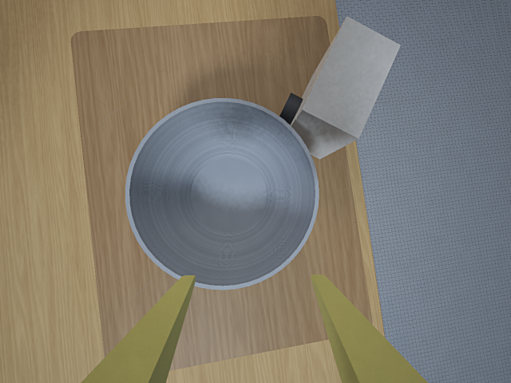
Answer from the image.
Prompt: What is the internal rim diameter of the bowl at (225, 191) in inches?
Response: About 6.4 in.

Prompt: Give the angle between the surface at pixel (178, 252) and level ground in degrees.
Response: About 71°.

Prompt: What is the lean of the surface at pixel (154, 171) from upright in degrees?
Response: About 19°.

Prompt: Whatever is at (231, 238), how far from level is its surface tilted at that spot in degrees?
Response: About 50°.

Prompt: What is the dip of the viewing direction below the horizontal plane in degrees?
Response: About 85°.

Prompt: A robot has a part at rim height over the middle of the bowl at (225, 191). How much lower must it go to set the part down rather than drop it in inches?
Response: About 3.0 in.

